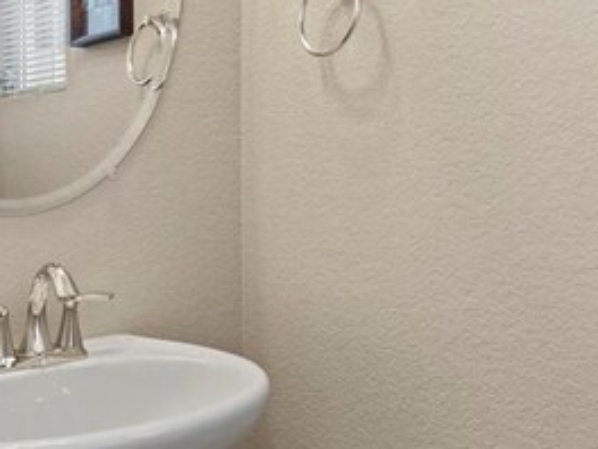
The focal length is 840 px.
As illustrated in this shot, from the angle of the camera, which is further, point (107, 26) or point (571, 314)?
point (107, 26)

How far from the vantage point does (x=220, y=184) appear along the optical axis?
1636 mm

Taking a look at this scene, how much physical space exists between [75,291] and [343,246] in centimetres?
44

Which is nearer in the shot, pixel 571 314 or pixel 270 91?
pixel 571 314

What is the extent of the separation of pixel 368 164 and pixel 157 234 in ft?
1.36

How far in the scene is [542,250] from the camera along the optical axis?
1152 mm

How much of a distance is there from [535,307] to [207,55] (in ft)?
2.61

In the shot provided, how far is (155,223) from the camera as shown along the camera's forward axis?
155cm

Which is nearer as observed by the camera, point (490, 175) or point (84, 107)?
point (490, 175)

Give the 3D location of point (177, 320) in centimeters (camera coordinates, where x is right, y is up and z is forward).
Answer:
(-22, -17, 159)

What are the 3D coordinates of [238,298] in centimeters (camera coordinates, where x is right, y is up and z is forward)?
(-11, -14, 167)

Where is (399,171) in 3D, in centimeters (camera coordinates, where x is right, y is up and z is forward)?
(16, 9, 135)

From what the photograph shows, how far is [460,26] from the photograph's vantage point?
1.24 m

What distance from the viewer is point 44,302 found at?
4.41 feet

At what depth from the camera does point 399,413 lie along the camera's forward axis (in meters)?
1.37

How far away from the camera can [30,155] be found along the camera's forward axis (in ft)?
4.64

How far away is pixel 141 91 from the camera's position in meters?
1.52

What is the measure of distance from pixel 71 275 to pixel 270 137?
0.43 meters

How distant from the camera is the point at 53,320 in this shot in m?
1.45

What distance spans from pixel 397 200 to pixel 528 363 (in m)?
0.34

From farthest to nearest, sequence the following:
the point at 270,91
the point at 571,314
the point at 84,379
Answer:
the point at 270,91, the point at 84,379, the point at 571,314

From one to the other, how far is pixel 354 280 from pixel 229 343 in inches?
13.6

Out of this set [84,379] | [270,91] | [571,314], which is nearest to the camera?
[571,314]
